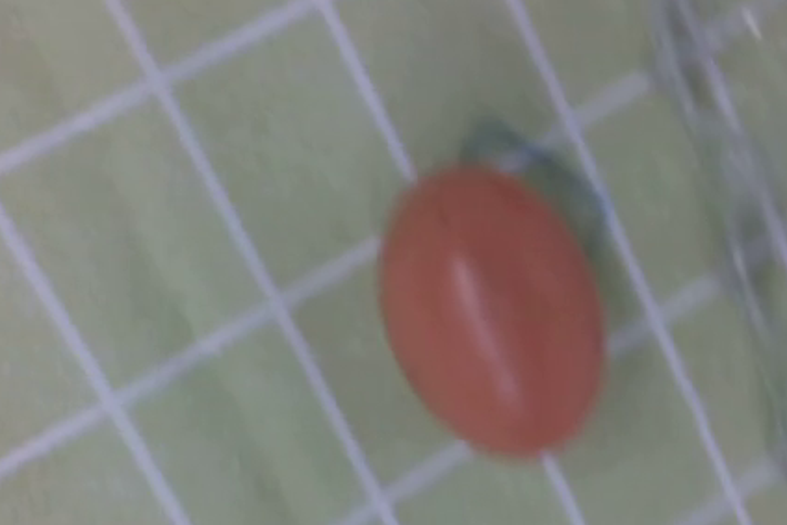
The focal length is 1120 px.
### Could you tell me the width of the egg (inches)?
1.6

